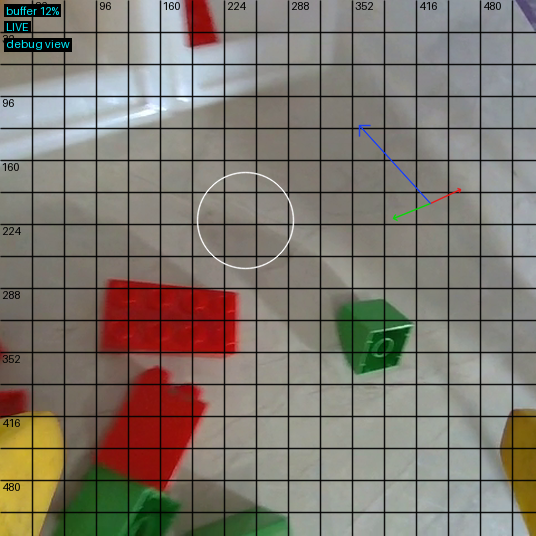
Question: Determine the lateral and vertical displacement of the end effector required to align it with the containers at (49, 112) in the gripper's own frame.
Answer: 9.9 cm left, 5.1 cm up

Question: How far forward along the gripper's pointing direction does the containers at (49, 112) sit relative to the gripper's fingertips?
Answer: 13.2 cm

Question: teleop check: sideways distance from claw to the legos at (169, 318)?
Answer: 5.1 cm left

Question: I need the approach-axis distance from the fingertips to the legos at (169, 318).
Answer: 10.5 cm

